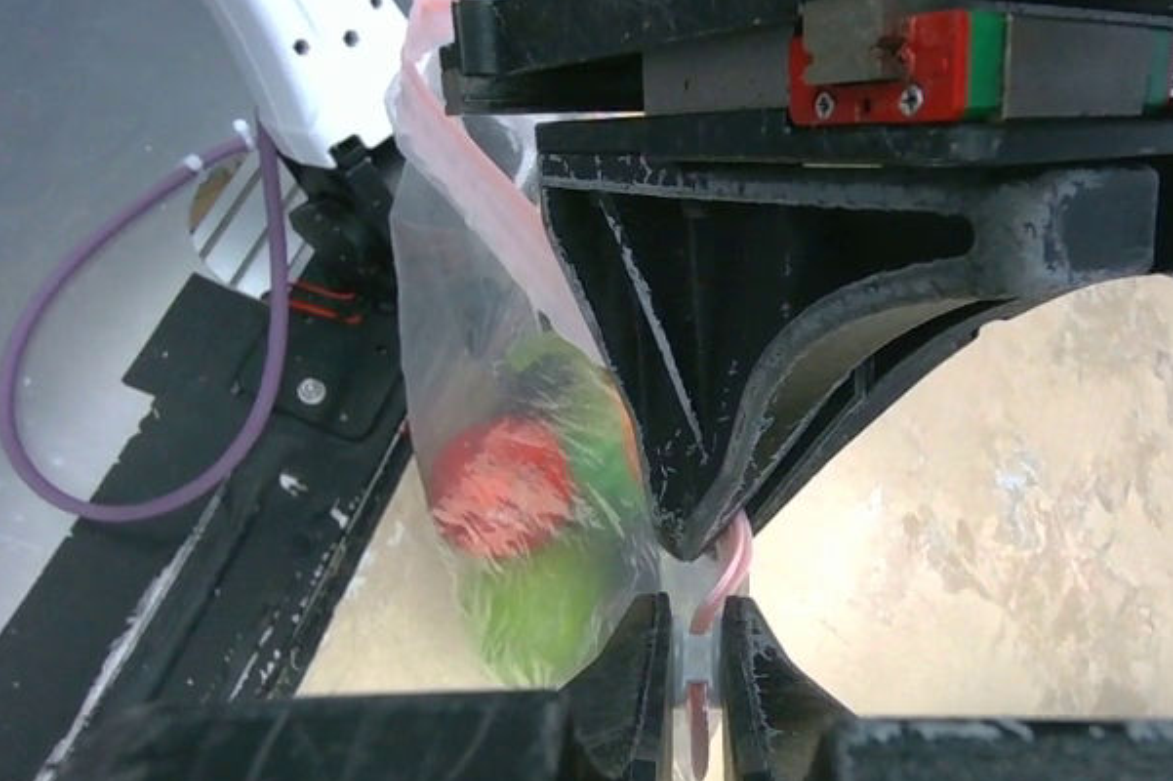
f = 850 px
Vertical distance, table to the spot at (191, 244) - 0.000 m
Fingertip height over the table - 0.324 m
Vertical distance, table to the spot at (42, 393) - 0.000 m
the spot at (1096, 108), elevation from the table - 0.421 m
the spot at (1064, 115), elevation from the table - 0.422 m
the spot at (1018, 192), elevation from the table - 0.418 m
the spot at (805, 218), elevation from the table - 0.386 m
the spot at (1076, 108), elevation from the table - 0.422 m
